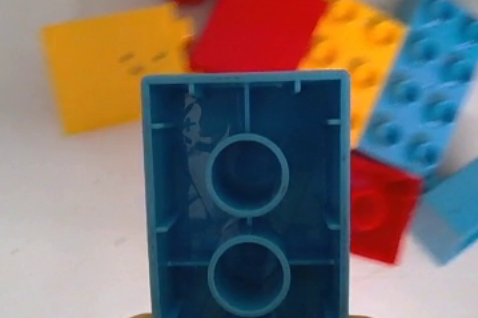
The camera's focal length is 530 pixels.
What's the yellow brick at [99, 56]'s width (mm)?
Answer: about 38 millimetres
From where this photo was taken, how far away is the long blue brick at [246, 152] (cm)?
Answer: about 8.4 centimetres
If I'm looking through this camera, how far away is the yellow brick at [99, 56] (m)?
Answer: about 0.147 metres
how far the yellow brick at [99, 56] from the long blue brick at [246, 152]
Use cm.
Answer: about 8.1 centimetres
